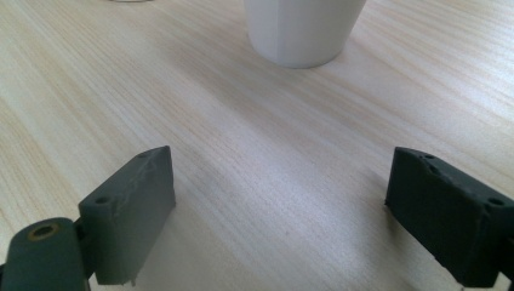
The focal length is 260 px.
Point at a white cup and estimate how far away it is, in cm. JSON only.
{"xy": [298, 28], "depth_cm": 12.0}
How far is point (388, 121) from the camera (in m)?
0.123
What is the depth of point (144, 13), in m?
0.161
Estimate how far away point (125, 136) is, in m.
0.119
